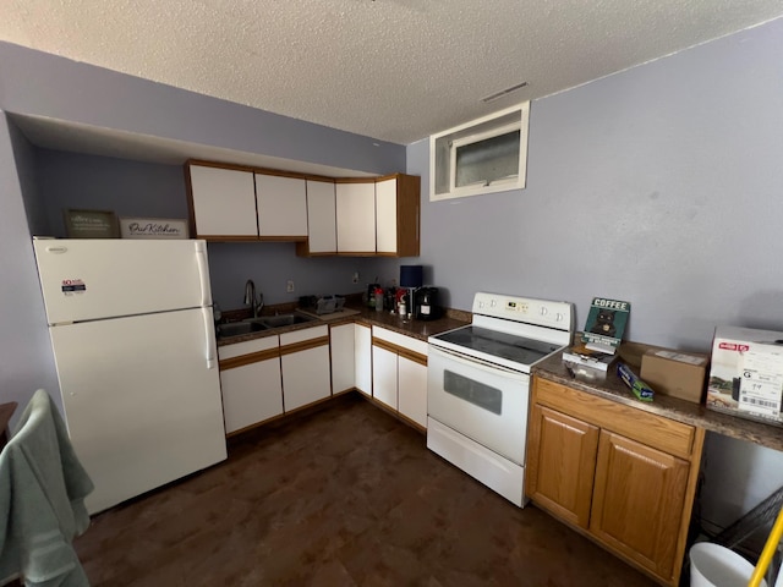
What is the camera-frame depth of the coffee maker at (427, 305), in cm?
268.8
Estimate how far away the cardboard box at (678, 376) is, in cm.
134.4
